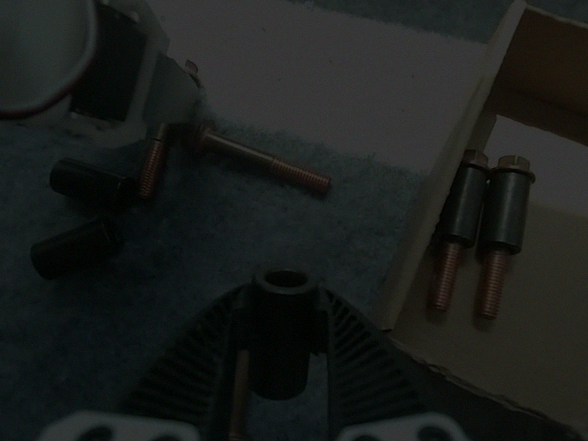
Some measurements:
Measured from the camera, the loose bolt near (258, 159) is 20.0cm away.
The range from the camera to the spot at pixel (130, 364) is 18.1cm.
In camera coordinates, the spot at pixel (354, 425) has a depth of 7.6cm.
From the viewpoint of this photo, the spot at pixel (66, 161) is 19.5cm away.
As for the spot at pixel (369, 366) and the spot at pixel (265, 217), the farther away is the spot at pixel (265, 217).
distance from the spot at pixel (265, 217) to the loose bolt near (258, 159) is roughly 2.8cm
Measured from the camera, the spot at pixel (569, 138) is 21.0cm away.
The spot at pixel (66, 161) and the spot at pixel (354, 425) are 18.1cm apart.
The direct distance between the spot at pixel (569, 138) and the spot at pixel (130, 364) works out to 23.6cm.
